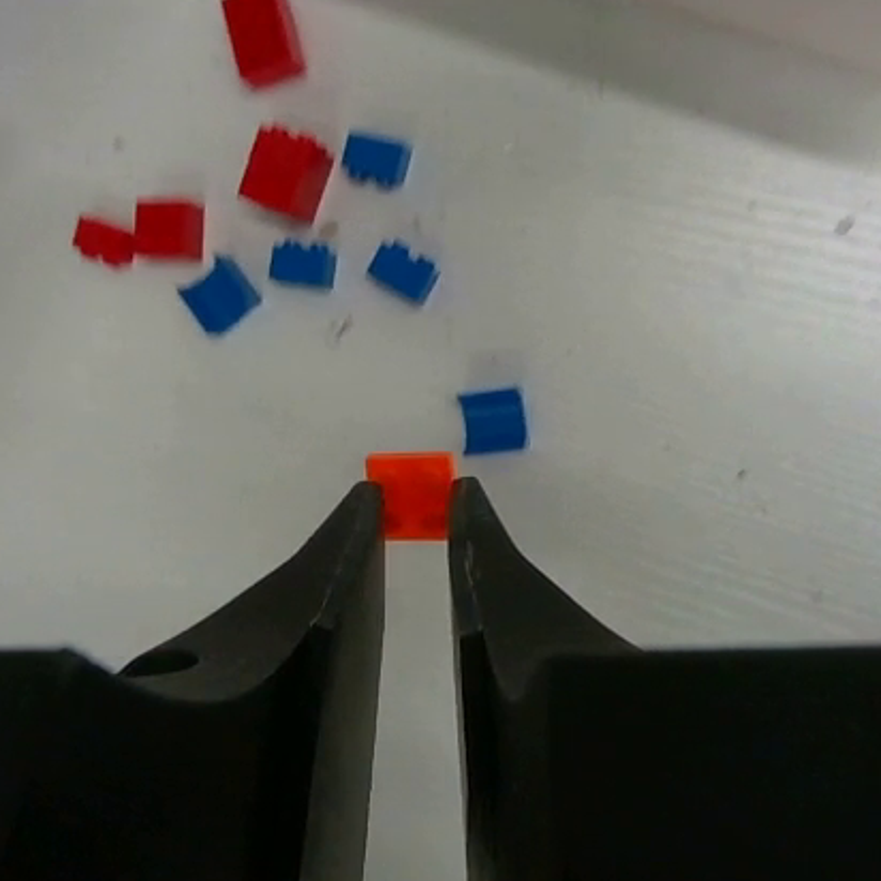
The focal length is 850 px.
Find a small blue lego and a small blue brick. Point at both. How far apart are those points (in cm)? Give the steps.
Small blue lego: at (409, 274), depth ≈ 21.7 cm
Small blue brick: at (371, 159), depth ≈ 21.8 cm
Difference in the image plane ≈ 3.2 cm
Depth difference = 21.8 − 21.7 = 0.1 cm
Distance = √(difference in the image plane² + depth difference²) = √(3.2² + 0.1²) = 3.2 cm
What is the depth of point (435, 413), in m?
0.22
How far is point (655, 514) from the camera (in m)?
0.21
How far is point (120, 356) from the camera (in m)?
0.24
